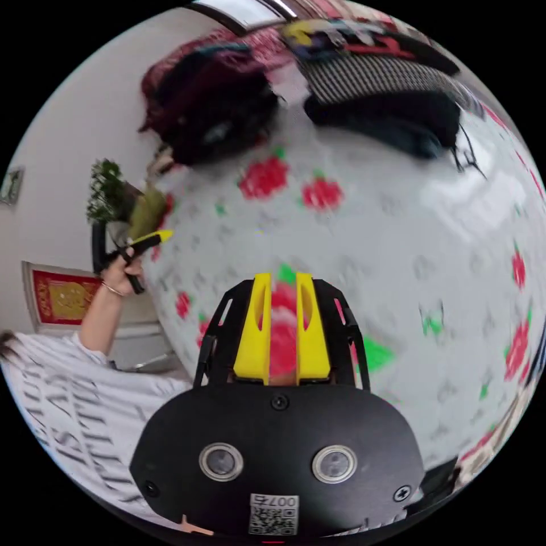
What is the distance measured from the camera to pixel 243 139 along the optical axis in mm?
396

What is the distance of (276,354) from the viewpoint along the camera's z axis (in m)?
0.290

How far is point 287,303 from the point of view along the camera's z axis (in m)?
0.298

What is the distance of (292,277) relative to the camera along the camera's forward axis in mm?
288
